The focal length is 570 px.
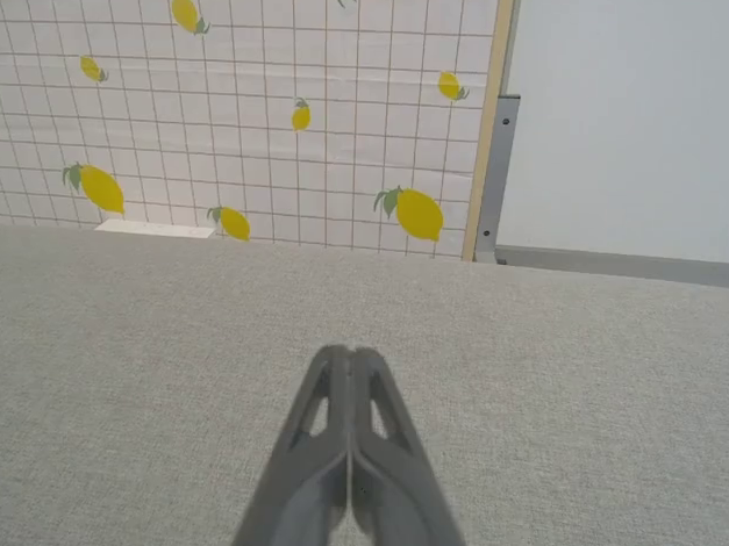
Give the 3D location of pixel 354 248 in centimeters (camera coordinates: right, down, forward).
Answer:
(-1.7, -4.3, 103.6)

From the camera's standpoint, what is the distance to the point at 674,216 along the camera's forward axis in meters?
1.134

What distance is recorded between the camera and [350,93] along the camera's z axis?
3.027 feet

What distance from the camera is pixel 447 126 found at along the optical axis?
3.042ft

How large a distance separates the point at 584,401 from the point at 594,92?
33.99 inches

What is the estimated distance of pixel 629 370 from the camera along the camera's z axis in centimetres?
36.5

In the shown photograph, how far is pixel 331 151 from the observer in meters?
0.970

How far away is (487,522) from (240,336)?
19.3 cm

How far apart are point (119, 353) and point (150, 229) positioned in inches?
29.75

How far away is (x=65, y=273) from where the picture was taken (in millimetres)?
436

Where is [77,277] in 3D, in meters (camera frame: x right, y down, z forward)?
(-0.222, 0.003, 0.433)

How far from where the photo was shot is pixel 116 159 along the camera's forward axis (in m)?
1.025

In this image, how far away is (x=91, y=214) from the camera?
1076 millimetres

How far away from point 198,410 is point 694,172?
3.541ft

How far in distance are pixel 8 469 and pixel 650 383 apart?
35.9 cm

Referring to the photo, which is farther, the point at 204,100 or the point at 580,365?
the point at 204,100

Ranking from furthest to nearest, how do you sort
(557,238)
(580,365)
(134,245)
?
(557,238) > (134,245) > (580,365)

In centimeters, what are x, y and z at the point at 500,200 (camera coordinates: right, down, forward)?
(25.7, -13.5, 111.2)

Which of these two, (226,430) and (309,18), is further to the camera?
(309,18)

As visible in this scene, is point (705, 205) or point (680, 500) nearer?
point (680, 500)

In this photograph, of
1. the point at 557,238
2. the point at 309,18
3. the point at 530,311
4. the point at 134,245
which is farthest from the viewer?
the point at 557,238

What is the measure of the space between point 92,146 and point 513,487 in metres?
0.989

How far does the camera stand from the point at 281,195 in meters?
1.018
